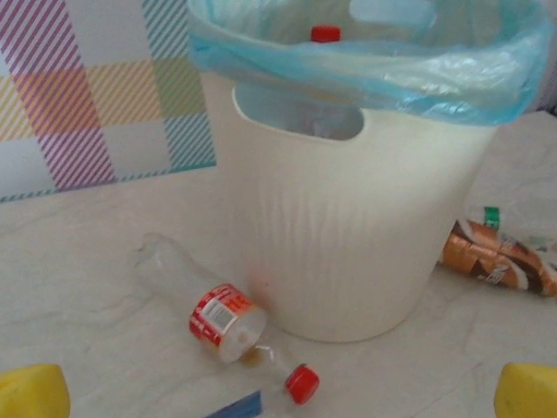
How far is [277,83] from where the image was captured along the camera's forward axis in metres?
0.244

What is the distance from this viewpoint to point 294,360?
417mm

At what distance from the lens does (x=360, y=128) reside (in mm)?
261

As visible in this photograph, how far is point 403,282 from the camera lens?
38.7cm

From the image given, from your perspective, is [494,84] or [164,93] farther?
[164,93]

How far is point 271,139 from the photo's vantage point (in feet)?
0.934

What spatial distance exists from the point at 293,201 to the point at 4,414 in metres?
0.252

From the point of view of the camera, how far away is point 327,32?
17.06 inches

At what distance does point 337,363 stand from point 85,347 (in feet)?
0.833

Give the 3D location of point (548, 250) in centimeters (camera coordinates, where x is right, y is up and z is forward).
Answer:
(32.9, -5.1, 51.4)

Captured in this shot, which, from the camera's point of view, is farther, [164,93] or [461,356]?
[164,93]

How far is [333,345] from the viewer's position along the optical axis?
0.432 meters

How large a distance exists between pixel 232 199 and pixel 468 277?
309mm

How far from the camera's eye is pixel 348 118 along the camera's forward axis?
0.254 m

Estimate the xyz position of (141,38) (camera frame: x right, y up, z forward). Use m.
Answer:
(-0.180, 0.222, 0.566)

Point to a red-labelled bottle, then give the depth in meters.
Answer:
(221, 317), 0.387 meters

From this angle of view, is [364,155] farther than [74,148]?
No

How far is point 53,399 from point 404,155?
23.6cm
